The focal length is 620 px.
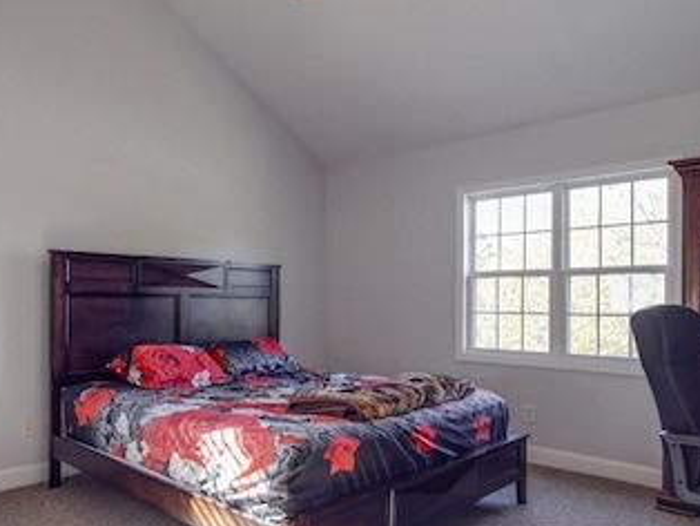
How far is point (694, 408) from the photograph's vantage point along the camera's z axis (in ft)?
8.15

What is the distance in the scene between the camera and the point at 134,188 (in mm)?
4284

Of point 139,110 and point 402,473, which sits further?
point 139,110

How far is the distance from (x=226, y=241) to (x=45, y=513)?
8.21 ft

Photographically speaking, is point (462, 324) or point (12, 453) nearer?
point (12, 453)

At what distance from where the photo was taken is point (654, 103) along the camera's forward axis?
436 centimetres

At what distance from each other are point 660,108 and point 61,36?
387 centimetres

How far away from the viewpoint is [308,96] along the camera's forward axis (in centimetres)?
510

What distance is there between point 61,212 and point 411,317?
2.88m

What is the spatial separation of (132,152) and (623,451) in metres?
3.88

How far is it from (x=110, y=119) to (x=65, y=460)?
2.31m

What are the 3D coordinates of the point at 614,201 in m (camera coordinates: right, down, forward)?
(1.73, -0.39, 4.57)

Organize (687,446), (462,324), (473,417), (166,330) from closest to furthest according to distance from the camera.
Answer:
(687,446) < (473,417) < (166,330) < (462,324)

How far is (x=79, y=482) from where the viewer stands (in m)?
3.65

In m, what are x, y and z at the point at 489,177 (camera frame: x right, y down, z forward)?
(1.00, -0.63, 4.95)

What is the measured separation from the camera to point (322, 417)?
8.92 ft

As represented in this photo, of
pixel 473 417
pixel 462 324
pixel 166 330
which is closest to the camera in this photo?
pixel 473 417

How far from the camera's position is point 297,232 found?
5.64 metres

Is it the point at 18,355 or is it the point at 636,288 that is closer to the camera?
the point at 18,355

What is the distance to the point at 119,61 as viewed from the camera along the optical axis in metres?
4.22

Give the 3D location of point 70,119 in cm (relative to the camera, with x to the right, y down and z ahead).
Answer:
(-187, -95, 391)

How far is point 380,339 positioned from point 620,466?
2014 millimetres

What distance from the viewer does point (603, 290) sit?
179 inches
